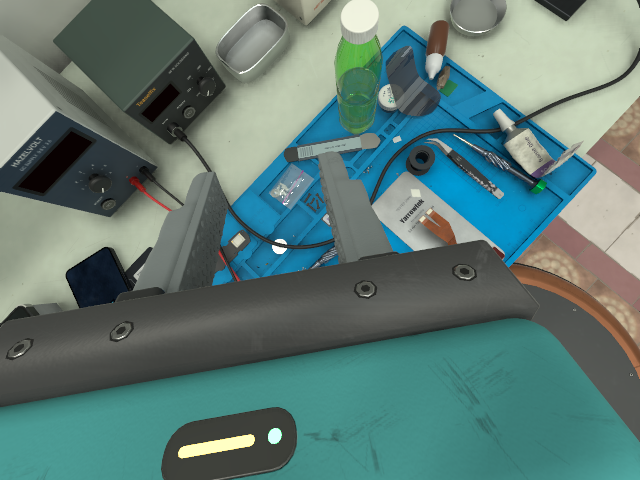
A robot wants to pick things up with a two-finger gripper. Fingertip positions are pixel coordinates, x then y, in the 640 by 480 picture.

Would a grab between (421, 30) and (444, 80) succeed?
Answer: Yes

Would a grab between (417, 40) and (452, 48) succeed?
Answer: Yes

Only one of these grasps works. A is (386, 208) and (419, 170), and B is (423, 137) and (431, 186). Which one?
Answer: B

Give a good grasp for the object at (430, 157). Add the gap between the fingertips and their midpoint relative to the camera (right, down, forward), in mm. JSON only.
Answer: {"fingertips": [[400, 153], [437, 172]], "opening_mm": 52, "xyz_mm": [126, -98, 382]}

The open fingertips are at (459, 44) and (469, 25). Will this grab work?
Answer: Yes

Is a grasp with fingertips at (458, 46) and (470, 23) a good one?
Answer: Yes

